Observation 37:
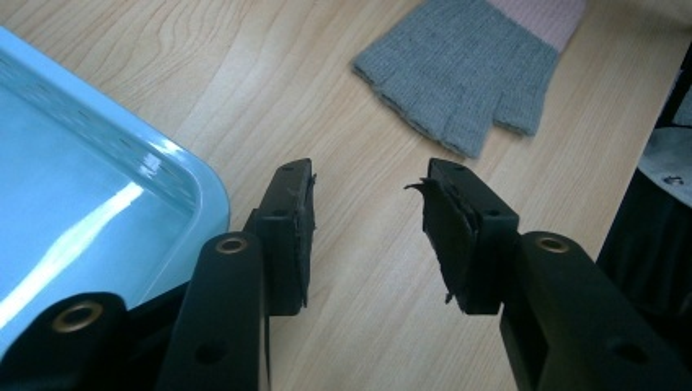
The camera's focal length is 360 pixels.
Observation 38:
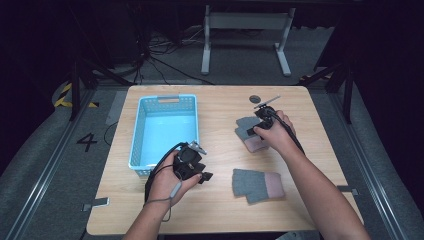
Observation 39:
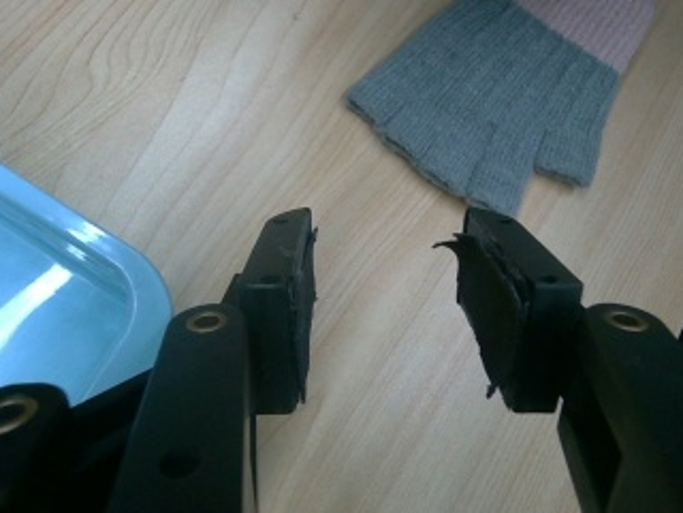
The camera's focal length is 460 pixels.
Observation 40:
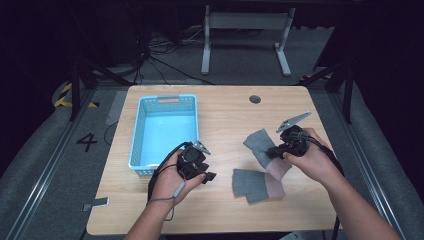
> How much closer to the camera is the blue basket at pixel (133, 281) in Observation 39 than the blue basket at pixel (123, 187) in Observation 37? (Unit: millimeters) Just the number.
72
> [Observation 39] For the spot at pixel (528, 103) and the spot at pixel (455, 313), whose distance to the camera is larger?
spot at pixel (528, 103)
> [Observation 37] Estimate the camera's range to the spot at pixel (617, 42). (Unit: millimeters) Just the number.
265
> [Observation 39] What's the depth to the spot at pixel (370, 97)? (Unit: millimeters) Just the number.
211
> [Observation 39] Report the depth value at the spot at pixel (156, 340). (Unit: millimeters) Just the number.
87
